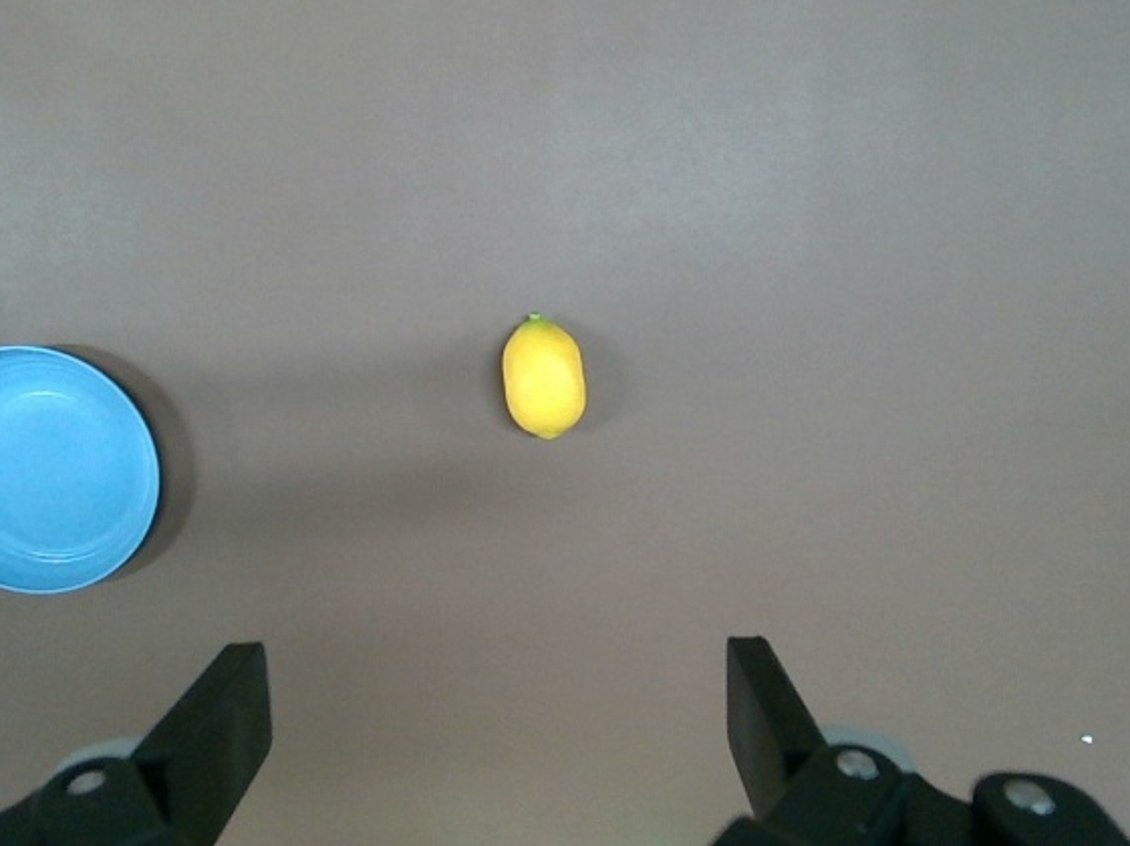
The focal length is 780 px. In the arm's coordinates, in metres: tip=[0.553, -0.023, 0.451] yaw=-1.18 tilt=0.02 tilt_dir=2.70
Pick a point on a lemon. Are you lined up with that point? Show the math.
Lemon: pixel (542, 377)
Spot straight below the gripper: (539, 377)
Error right in the image: about 0.002 m
Error up in the image: about -0.001 m
Image right, in the arm's axes = (cos(yaw), sin(yaw)) = (cos(-1.18), sin(-1.18)) = (0.381, -0.925)
Image up, in the arm's axes = (-sin(yaw), cos(yaw)) = (0.925, 0.381)
Move = error right * image right + error up * image up = 0.002 * (0.381, -0.925) + (-0.001) * (0.925, 0.381) = (0.000, -0.002) m
Target = tip + move = (0.553, -0.023) + (0.000, -0.002) = (0.553, -0.025) m
Distance to move = sqrt(0.000^2 + (-0.002)^2) = 0.002 m
Lined up (within 0.02 m)? 0.002 < 0.02, so yes
